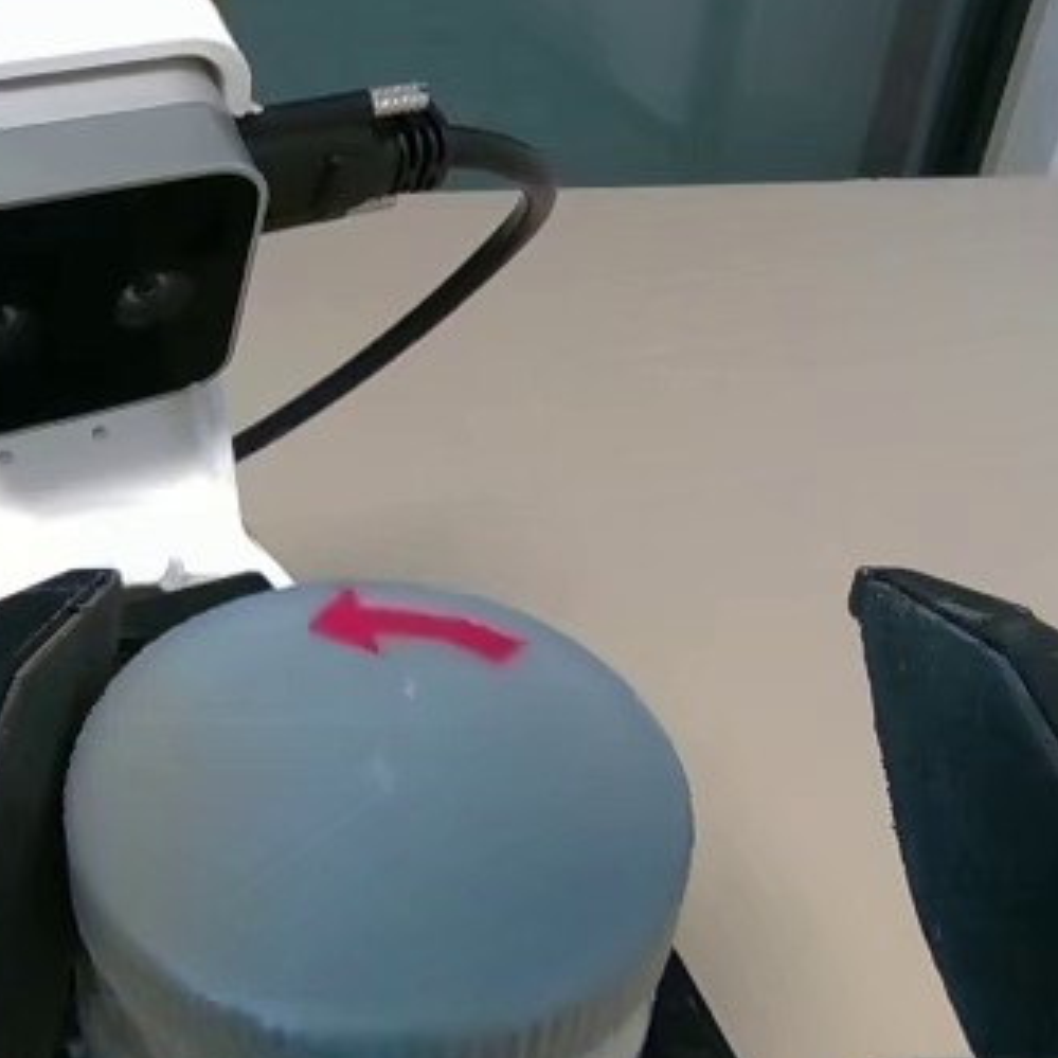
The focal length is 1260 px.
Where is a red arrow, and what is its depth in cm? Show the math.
Location: (351, 621)
Endpoints: (318, 610), (509, 659)
Apparent size = √((509 − 318)² + (659 − 610)²) = 197 px
True size ≈ 1.8 cm
Depth = focal length × true size / apparent size = 1260 × 1.8 / 197 = 11.5 cm
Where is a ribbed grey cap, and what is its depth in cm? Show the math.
Location: (379, 827)
Endpoints: (68, 798), (681, 890)
Apparent size = √((681 − 68)² + (890 − 798)²) = 620 px
True size ≈ 4.8 cm
Depth = focal length × true size / apparent size = 1260 × 4.8 / 620 = 9.8 cm
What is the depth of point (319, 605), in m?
0.12
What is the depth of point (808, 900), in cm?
31.9
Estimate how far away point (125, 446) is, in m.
0.18
